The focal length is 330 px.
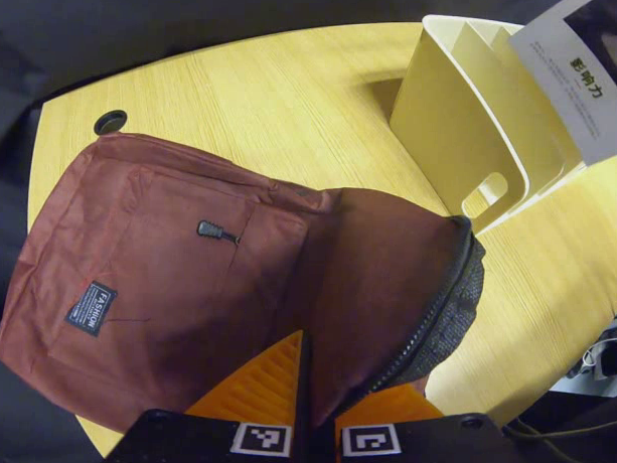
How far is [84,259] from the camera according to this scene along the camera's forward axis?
242mm

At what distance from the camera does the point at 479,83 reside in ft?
1.092

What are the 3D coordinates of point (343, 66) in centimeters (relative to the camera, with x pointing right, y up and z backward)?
(6.2, 32.3, -48.9)

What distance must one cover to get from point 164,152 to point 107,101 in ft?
0.944

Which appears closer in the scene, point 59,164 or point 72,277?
point 72,277

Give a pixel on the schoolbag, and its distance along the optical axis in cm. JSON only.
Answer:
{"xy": [187, 275], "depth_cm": 25.9}

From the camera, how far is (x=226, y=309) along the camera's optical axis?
0.839 ft

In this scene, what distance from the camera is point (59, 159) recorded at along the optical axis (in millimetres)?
357

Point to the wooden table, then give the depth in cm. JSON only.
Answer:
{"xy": [289, 94], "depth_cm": 45.0}

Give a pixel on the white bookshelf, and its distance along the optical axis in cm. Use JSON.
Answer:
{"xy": [470, 125], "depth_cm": 28.8}

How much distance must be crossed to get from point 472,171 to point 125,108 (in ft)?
1.639

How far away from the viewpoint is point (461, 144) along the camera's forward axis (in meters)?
0.317

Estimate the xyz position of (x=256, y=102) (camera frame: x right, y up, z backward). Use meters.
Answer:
(-0.078, 0.217, -0.437)

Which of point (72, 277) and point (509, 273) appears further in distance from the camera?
point (509, 273)

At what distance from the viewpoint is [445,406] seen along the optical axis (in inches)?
11.64

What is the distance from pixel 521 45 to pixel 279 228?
1.259 ft

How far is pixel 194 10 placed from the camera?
0.365 m

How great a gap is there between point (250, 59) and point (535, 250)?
578 mm

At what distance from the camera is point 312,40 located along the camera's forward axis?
1.685ft

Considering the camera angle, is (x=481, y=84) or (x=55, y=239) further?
(x=481, y=84)
